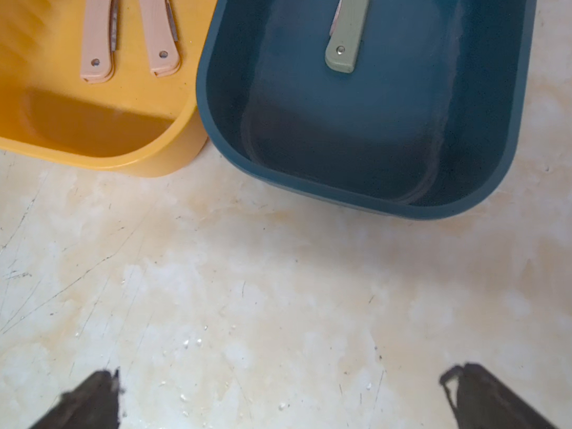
what depth is the point at 341,20 at
In centimeters, please. Answer: 25.0
Range to the point at 158,123 (centimeters)? Answer: 24.9
Compute the depth of the point at 305,124 in camera coordinates. In centimeters, please. Answer: 24.6
Could you estimate how far the point at 450,261 is from the camera (centimeters)? Answer: 23.5
Estimate the camera's range to the point at 96,3. In centimeters, please. Answer: 25.7
How far from the camera would you say the point at 154,267 is (centimeters)? Answer: 23.6
please estimate depth for the point at 200,262
In centimeters, please. Answer: 23.6
